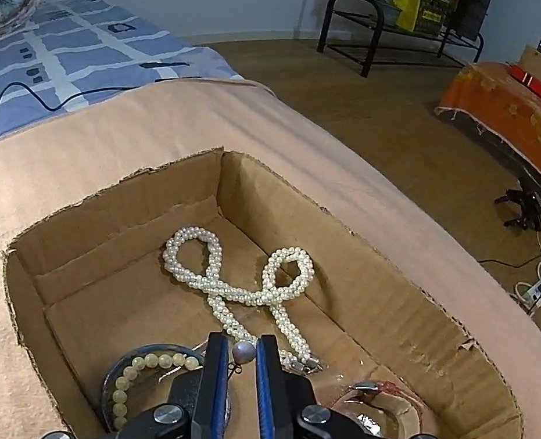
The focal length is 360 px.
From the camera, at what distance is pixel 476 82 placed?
1.23m

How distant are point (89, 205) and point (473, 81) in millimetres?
1526

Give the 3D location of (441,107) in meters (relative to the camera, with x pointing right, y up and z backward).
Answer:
(0.755, 0.502, -1.398)

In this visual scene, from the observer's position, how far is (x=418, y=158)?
1.12 metres

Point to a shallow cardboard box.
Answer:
[413,294]

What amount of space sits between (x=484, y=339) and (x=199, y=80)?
45.4 cm

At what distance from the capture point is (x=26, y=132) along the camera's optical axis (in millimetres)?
324

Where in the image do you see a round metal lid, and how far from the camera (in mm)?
[140, 375], 173 mm

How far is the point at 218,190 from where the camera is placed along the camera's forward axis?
26.5cm

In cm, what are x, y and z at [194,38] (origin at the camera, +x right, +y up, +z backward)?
(-34.2, 88.3, -154.6)

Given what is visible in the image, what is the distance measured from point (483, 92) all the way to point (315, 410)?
5.101 ft

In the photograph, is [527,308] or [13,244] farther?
[527,308]

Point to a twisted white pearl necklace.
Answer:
(236, 294)

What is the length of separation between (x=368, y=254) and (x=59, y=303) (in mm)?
193

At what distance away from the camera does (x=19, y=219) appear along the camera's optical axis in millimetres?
242

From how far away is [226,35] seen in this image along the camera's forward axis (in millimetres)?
1638

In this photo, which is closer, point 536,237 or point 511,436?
point 511,436

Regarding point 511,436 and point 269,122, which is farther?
point 269,122

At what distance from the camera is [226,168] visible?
0.823 feet

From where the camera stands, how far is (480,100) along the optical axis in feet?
4.10

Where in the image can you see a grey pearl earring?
[243,352]
